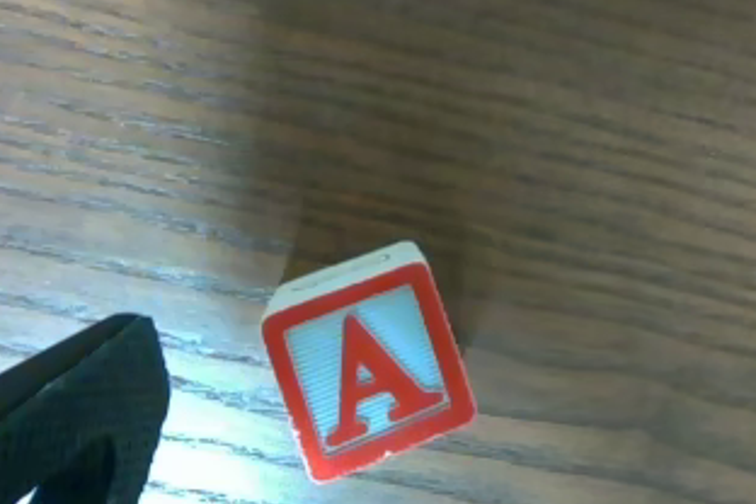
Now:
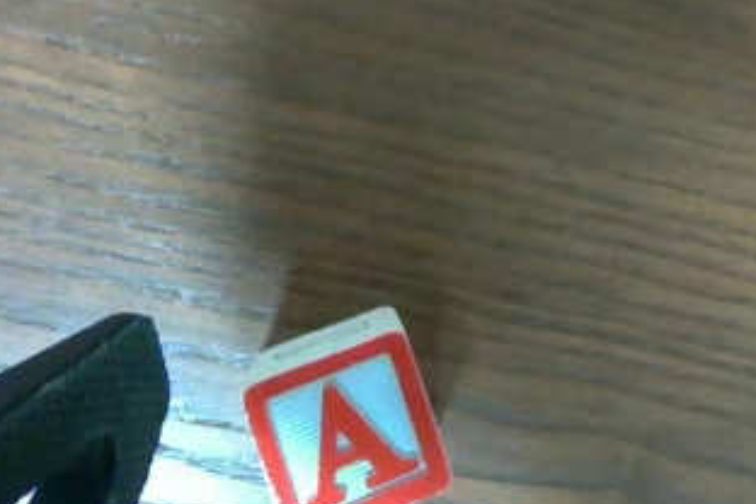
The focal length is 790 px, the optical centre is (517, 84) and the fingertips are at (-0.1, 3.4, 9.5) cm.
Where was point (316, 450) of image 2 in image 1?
[337, 382]
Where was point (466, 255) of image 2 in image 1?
[489, 190]
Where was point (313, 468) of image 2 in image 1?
[334, 401]
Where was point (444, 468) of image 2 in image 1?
[468, 402]
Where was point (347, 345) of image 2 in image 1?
[368, 275]
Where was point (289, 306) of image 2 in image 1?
[307, 240]
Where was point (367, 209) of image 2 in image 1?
[386, 142]
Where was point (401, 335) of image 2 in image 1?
[423, 266]
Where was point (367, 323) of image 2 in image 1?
[387, 256]
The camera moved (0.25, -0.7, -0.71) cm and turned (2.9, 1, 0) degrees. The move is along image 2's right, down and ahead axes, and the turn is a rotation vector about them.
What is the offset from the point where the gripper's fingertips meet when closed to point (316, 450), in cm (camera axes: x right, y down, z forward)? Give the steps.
Match in image 1: (337, 382)
Lens distortion: small, but the shift is too small to rely on once the turn is undone
Depth ≈ 13.5 cm
Right of the camera = (x - centre x) · depth / focal length = (316 - 517) · 13.5 / 790 = -3.4 cm
Down from the camera = (y - centre y) · depth / focal length = (450 - 84) · 13.5 / 790 = 6.3 cm
From the fingertips = (right, down, depth) - fingertips = (-3.4, 6.3, 13.5) - (-0.1, 3.4, 9.5) = (-3.3, 2.9, 4.0) cm
Would the fingertips close on that exact spot? no
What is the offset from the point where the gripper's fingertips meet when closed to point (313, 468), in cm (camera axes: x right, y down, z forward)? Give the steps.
Match in image 1: (334, 401)
Lens distortion: small, but the shift is too small to rely on once the turn is undone
Depth ≈ 13.4 cm
Right of the camera = (x - centre x) · depth / focal length = (313 - 517) · 13.4 / 790 = -3.5 cm
Down from the camera = (y - centre y) · depth / focal length = (468 - 84) · 13.4 / 790 = 6.5 cm
From the fingertips = (right, down, depth) - fingertips = (-3.5, 6.5, 13.4) - (-0.1, 3.4, 9.5) = (-3.4, 3.1, 3.9) cm
Would the fingertips close on that exact spot? no
